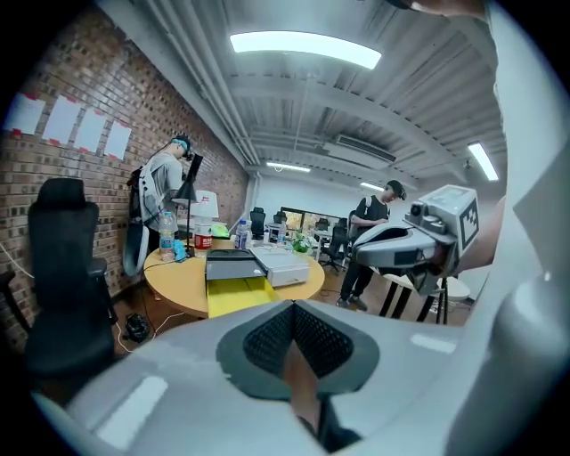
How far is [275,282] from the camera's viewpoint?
0.457m

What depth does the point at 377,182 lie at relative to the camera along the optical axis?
340.7 centimetres

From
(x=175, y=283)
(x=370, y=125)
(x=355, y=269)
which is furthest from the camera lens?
(x=370, y=125)

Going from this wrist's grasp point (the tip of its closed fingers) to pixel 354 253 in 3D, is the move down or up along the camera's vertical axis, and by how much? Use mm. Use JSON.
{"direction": "up", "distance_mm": 23}

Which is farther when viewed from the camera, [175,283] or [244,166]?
[244,166]

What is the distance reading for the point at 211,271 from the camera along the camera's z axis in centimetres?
37.8

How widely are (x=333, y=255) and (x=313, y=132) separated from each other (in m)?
2.483

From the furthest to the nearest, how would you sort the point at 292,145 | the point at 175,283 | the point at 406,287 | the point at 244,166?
the point at 244,166
the point at 292,145
the point at 406,287
the point at 175,283

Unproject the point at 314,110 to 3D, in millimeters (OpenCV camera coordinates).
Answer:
(449, -1929, 1753)

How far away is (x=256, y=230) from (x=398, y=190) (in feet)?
10.461

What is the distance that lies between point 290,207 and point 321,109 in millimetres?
2732

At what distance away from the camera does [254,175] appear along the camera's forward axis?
3.972 meters

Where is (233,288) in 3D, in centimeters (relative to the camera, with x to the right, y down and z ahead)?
(-17.8, 19.8, 41.0)

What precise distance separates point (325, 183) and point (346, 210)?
3.560ft

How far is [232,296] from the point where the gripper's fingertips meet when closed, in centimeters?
34.9

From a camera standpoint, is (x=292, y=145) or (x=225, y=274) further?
(x=292, y=145)

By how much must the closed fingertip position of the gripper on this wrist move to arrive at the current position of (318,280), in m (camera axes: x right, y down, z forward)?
(0.134, 0.181, 0.475)

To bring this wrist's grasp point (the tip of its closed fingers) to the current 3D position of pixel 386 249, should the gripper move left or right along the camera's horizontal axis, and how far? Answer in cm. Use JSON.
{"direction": "right", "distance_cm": 10.6}

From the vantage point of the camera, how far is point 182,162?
146.2cm

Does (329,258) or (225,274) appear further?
(329,258)

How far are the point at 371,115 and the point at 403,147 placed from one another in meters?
1.362

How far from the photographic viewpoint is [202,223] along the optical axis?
57.5cm

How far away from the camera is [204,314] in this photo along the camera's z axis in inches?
10.73

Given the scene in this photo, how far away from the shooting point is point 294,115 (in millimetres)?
1954

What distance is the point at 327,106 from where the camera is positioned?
128.2 centimetres

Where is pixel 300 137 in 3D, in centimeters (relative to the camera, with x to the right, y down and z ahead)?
(26.1, -179.4, 233.3)

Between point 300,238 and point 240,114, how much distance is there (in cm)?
260.0
